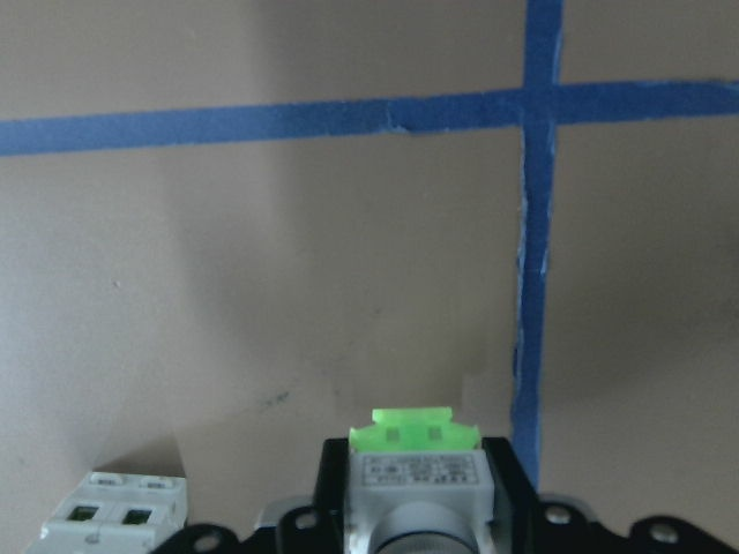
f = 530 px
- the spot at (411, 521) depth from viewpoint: 4.8 inches.
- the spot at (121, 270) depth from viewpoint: 6.6 inches.
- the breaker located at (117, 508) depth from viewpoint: 6.9 inches.
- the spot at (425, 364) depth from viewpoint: 7.1 inches.
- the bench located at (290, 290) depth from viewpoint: 6.7 inches.
